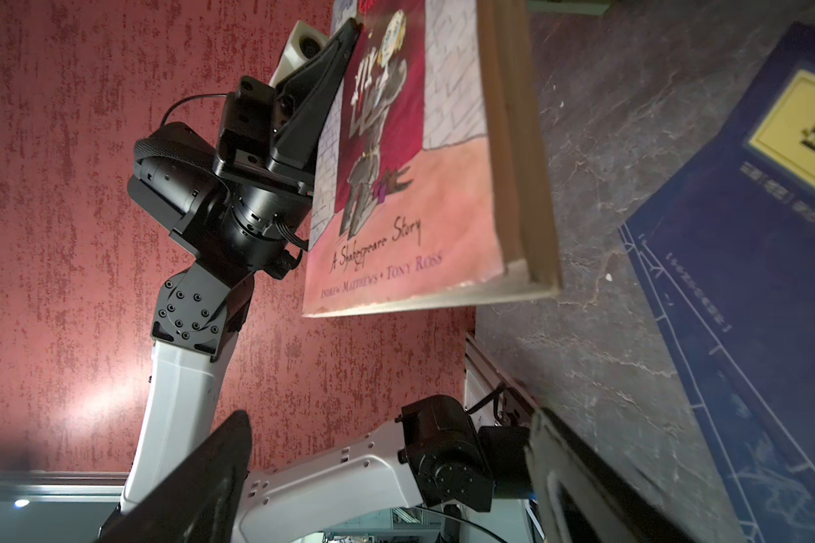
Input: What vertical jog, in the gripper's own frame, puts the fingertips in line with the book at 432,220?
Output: up by 0.053 metres
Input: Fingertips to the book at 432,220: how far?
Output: 0.058 metres
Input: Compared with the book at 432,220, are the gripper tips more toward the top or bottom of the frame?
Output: bottom
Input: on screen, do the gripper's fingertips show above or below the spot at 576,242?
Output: below
